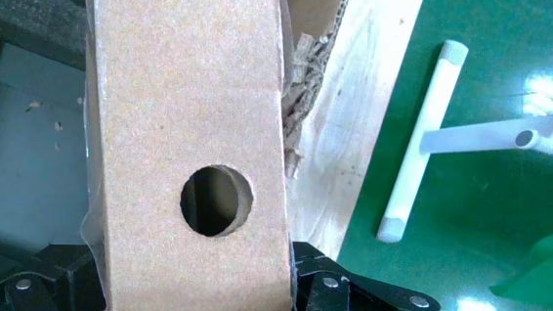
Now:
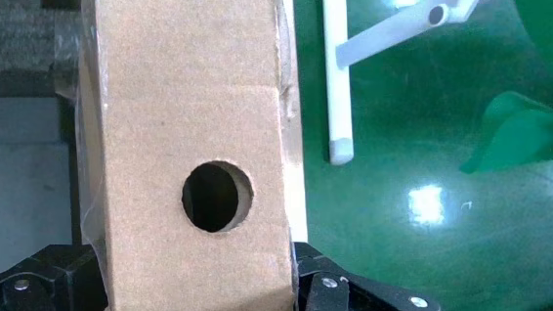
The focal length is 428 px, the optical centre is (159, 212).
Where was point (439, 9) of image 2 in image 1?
[529, 133]
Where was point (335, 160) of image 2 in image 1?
[381, 237]
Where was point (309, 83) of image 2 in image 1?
[385, 156]
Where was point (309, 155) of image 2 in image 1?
[359, 222]
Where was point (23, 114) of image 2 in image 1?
hidden
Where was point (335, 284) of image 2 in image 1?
on the gripper
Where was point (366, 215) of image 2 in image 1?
hidden
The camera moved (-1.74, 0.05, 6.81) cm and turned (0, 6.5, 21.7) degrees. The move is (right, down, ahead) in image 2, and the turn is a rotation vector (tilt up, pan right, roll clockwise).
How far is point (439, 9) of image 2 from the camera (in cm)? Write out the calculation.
Match in image 1: (529, 133)
Lens distortion: small
Without the rotation = (529, 133) rotated by (0, -6.5, -21.7) degrees = (403, 27)
Shift in x = 403 - 439 = -36 px
Pixels from centre = 403 - 159 = 244 px
Depth = (focal length × move right - pixels from centre × move ahead) / shift = (428 × (-1.74) - 244 × 6.81) / (-36) = (-744.72 - 1661.64) / (-36) = -2406.36 / (-36) = 66.8 cm
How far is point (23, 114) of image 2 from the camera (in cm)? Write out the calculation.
Match in image 1: hidden, so can't triangulate
Depth by eye ≈ 36.7 cm
